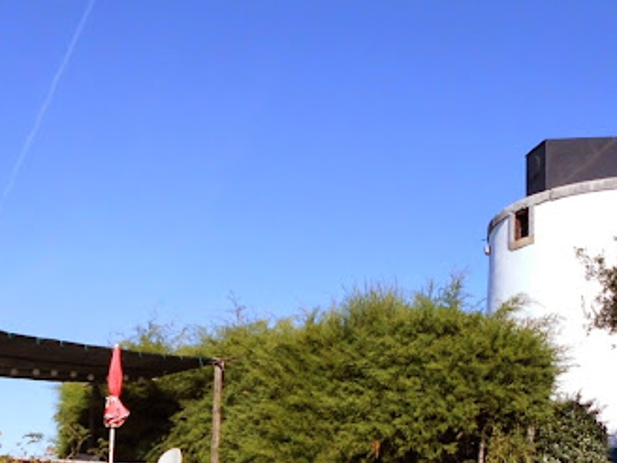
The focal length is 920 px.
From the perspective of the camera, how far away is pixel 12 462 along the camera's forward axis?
9.92 metres

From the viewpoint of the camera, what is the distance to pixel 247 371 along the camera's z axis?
552 inches

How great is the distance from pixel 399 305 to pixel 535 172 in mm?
11975

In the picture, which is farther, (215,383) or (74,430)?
(74,430)

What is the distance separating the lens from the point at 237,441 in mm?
13638

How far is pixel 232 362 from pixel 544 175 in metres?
11.4

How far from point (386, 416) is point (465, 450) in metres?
1.30

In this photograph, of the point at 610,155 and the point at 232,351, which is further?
the point at 610,155

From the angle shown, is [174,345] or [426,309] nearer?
[426,309]

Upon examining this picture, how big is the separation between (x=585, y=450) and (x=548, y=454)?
51 centimetres

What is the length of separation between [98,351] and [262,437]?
8.39 feet

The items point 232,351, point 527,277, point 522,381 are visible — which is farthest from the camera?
point 527,277

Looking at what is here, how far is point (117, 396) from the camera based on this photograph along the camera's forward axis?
469 inches

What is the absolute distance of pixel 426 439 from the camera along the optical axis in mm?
11602

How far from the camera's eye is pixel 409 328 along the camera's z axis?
1211 cm

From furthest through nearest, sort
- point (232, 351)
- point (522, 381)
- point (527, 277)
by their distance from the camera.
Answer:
point (527, 277)
point (232, 351)
point (522, 381)

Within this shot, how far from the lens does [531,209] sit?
2035 centimetres

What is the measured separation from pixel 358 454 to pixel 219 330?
171 inches

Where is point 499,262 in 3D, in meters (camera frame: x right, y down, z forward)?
(4.53, 0.73, 21.47)

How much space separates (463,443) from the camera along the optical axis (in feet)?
39.6

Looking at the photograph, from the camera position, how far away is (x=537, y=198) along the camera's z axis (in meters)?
20.3

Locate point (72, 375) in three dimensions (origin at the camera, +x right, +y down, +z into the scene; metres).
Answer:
(-3.94, 2.43, 15.94)

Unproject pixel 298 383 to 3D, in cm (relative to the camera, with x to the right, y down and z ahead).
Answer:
(-14, 210, 1273)
